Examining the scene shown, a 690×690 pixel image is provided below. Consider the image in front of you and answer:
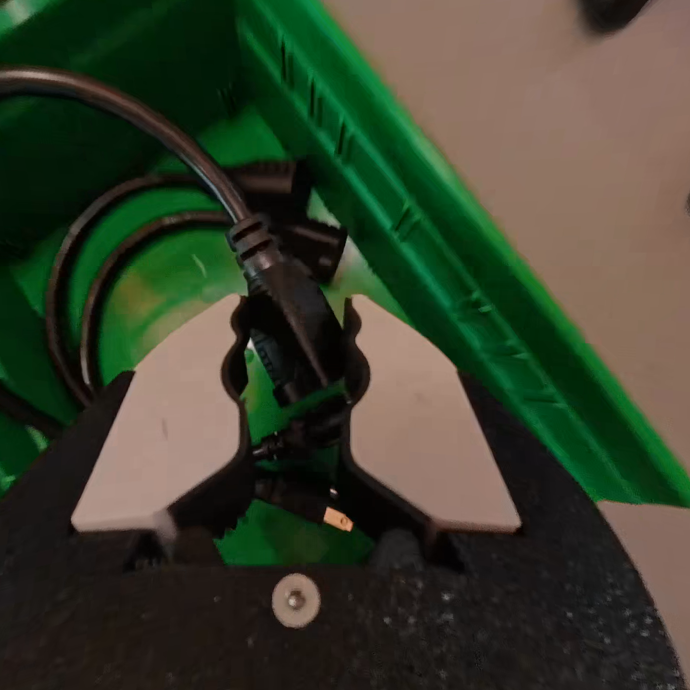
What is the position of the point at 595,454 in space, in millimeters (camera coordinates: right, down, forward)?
(94, 42, 165)

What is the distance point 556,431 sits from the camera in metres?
0.18

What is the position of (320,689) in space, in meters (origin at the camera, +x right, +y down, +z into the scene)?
(-0.003, 0.037, 0.043)

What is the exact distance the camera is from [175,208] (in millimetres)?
229

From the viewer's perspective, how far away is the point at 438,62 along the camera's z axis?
0.826 feet

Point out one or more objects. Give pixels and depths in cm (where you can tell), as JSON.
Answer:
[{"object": "green bin", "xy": [413, 210], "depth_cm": 16.5}, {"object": "power cord", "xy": [289, 310]}]

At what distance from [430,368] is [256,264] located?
0.07 m

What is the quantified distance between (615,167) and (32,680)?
12.86 inches

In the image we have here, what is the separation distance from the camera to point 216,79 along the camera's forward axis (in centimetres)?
20.6

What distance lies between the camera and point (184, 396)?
81 millimetres

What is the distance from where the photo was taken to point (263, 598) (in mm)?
49

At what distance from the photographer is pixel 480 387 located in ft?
0.30

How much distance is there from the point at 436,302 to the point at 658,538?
18.7cm

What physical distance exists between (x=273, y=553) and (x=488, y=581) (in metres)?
0.20

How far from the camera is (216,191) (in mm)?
121
